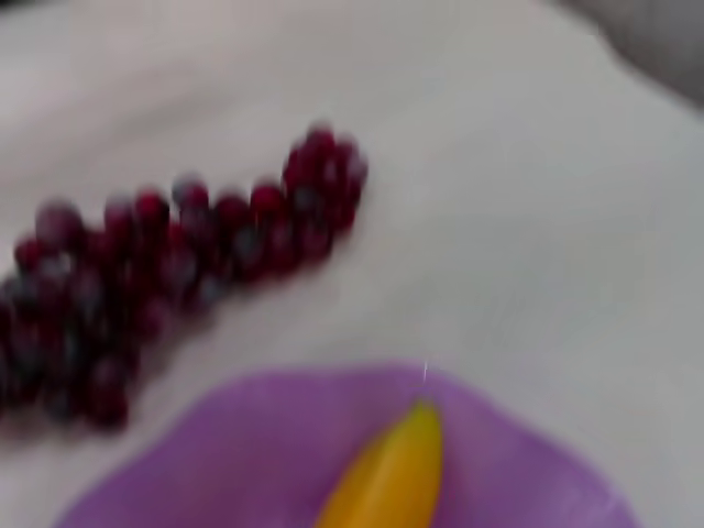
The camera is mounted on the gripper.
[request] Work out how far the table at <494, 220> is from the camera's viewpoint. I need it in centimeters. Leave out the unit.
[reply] 38.7
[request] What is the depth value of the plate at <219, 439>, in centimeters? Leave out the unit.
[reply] 23.6
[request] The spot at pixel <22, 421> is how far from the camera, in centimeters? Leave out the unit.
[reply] 28.9
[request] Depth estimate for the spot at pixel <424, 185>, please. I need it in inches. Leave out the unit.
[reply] 15.8
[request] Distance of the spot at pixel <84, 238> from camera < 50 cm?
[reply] Yes
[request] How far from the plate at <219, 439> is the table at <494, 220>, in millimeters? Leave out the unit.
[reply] 216
